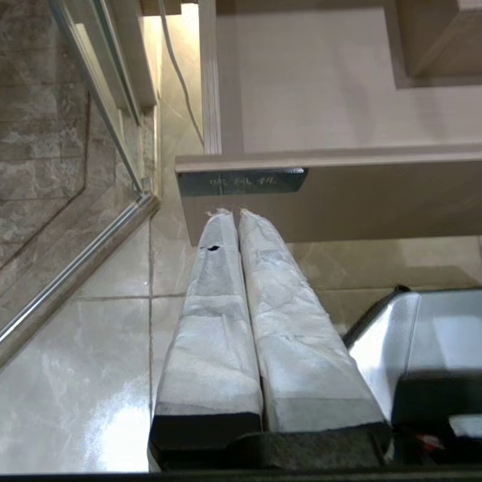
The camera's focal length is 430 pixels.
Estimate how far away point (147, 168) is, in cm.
73.1
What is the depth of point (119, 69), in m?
0.591
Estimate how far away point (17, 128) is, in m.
0.776
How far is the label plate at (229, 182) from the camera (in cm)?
32.8
